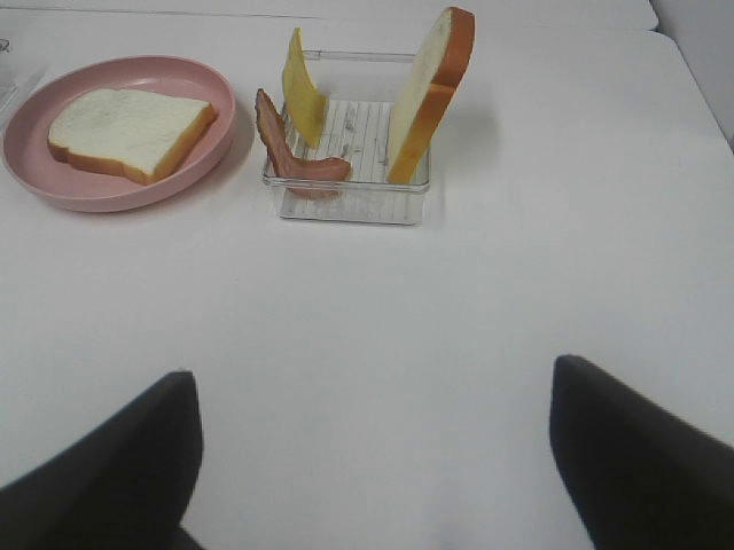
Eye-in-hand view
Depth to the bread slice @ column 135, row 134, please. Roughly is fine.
Approximately 0.52 m.
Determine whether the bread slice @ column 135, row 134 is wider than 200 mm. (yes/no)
no
